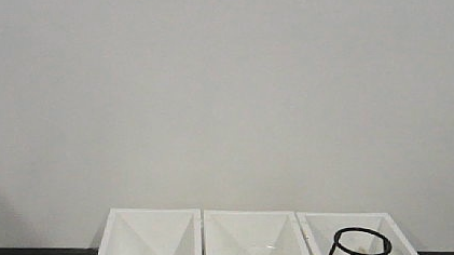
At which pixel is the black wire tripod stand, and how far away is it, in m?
(334, 245), 0.888 m
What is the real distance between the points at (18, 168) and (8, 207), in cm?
8.5
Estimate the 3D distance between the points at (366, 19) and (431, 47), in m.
0.117
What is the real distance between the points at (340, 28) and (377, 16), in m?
0.060
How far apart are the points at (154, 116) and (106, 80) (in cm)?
9.9
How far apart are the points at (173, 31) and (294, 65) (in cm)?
20.3
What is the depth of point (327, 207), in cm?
96.0
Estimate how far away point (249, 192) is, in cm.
95.1
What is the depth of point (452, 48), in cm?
84.8
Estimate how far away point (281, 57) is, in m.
0.853
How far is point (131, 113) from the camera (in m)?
0.894
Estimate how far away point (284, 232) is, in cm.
89.8
